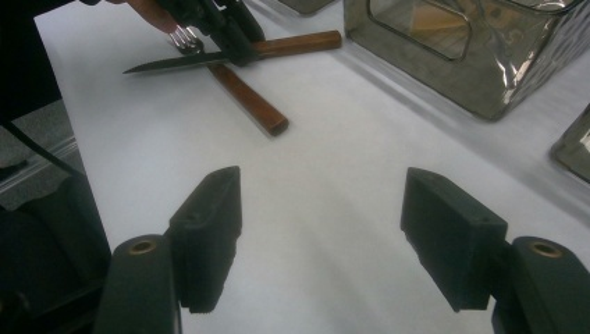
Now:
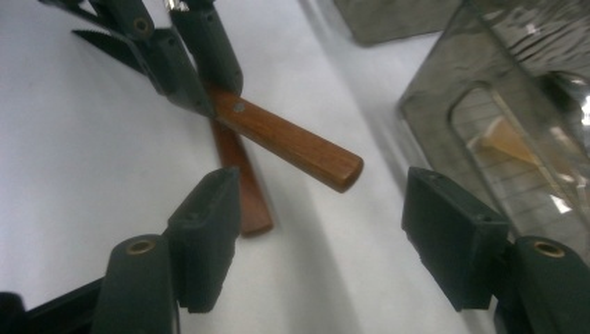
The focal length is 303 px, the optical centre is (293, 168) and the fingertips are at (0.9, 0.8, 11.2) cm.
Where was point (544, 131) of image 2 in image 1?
out of view
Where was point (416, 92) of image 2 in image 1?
[353, 25]
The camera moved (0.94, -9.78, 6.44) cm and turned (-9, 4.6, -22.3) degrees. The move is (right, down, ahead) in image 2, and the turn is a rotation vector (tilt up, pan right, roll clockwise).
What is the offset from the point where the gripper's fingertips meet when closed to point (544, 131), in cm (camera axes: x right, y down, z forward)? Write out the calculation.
Match in image 1: out of view, so can't triangulate
Depth ~ 10.7 cm
Right of the camera = (x - centre x) * depth / focal length = (544 - 293) * 10.7 / 303 = 8.9 cm
Down from the camera = (y - centre y) * depth / focal length = (131 - 168) * 10.7 / 303 = -1.3 cm
From the fingertips = (right, down, depth) - fingertips = (8.9, -1.3, 10.7) - (0.9, 0.8, 11.2) = (8.0, -2.1, -0.5) cm
Is that point where the fingertips would close? no
